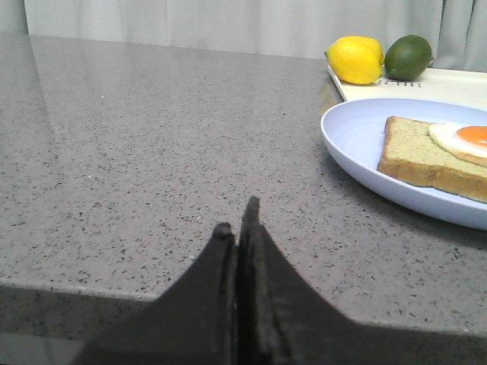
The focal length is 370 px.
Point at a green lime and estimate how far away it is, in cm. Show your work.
Pixel: (408, 57)
Edge pixels: (392, 44), (421, 73)
Size in the image = sqrt((421 - 392)**2 + (73 - 44)**2) = 41 px
True size ~ 6.3 cm
Depth = focal length * true size / size in the image = 370 * 6.3 / 41 = 56.9 cm
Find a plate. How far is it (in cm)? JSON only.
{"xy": [352, 125], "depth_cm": 38.0}
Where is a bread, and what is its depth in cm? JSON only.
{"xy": [412, 159], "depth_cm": 29.2}
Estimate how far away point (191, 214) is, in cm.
25.1
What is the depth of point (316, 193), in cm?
28.4
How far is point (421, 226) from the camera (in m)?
0.25
